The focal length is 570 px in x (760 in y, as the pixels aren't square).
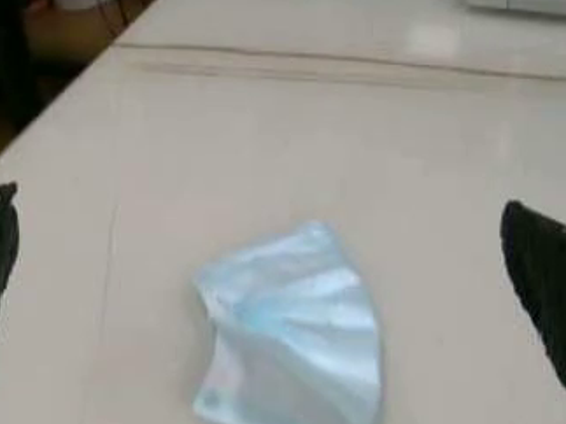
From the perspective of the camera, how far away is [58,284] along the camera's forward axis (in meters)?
0.34

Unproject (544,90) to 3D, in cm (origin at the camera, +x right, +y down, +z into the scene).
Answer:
(18.3, -6.5, 43.3)

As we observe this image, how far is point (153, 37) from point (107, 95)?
8.5 centimetres

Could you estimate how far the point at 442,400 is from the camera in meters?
0.28

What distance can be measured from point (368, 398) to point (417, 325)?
0.149 ft

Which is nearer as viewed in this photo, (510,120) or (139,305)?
(139,305)

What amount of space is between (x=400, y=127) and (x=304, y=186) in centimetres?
8.3

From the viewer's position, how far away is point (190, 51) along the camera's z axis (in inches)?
20.21

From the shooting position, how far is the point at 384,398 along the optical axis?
0.919 feet

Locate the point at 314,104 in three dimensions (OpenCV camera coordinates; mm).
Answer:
(23, -62, 443)

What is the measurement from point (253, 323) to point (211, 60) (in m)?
0.24

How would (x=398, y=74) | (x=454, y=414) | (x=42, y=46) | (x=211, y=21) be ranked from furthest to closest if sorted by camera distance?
(x=42, y=46), (x=211, y=21), (x=398, y=74), (x=454, y=414)

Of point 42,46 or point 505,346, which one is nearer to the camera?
point 505,346

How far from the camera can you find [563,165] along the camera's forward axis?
0.38m

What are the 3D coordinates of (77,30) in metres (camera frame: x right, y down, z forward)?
(-0.909, -0.605, 2.413)

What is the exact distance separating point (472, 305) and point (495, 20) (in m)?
0.26

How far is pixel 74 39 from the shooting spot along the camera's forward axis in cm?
234.6

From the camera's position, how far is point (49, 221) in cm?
37.3

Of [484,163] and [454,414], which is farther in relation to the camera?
[484,163]

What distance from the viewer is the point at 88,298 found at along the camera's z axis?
327 millimetres

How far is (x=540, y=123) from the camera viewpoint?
409 mm

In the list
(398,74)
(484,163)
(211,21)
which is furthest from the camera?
(211,21)

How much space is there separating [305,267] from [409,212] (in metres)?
0.07
